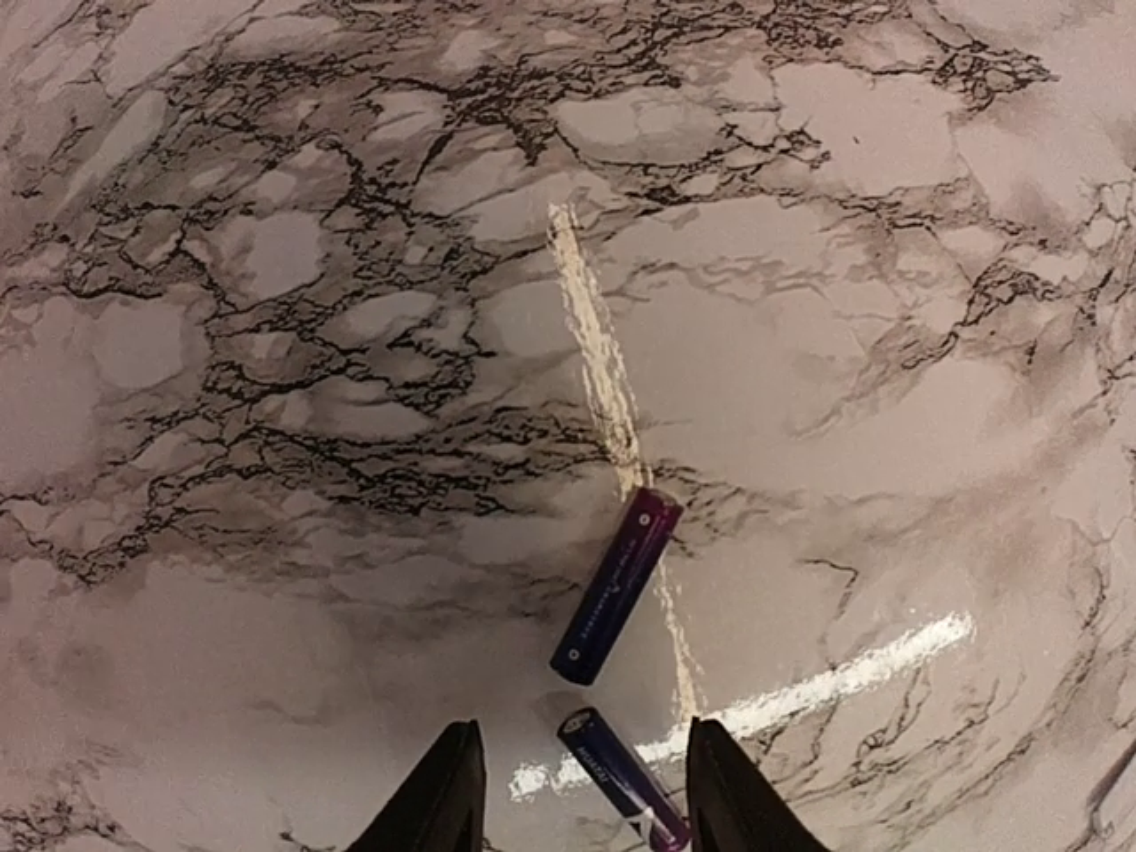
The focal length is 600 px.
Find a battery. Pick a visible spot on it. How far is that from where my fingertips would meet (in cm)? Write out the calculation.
Where the fingertips would meet: at (585, 749), depth ~ 9.3 cm
Battery: at (632, 554), depth ~ 11.8 cm
Ahead = object depth - fingertip depth = 11.8 - 9.3 = 2.5 cm
Right of the fingertips ~ 1.0 cm
Down from the fingertips ~ -3.0 cm
Total distance = sqrt(ahead**2 + right**2 + down**2) = sqrt(2.5**2 + 1.0**2 + (-3.0)**2) = 4.0 cm
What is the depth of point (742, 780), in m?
0.070
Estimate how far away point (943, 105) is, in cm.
13.5
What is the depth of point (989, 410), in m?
0.133
